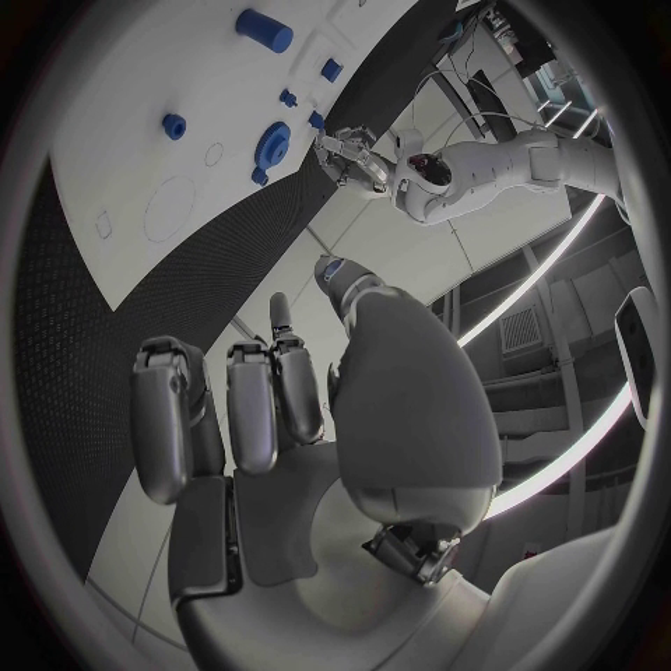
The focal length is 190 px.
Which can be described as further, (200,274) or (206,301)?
(206,301)

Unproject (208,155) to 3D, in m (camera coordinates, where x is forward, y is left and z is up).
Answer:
(0.132, 0.123, 0.143)

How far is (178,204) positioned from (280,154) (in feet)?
0.49

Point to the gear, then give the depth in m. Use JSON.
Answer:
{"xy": [271, 140], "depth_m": 0.186}

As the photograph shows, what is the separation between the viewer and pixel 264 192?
0.31 meters

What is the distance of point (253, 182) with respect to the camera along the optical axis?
9.59 inches

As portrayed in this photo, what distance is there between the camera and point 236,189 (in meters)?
0.22

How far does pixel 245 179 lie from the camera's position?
21.9cm

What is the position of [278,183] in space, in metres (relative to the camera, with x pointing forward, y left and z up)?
(0.335, 0.109, 0.250)

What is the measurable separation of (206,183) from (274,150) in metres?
0.10

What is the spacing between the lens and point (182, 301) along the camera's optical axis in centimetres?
27.9

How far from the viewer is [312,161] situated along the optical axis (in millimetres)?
393

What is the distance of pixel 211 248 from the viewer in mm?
274

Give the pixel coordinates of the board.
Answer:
(126,84)

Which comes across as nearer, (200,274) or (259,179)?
(259,179)

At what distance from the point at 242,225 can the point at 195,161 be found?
216 millimetres

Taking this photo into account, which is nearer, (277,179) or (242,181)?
(242,181)

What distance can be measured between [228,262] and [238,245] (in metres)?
0.04

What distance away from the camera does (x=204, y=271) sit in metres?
0.30
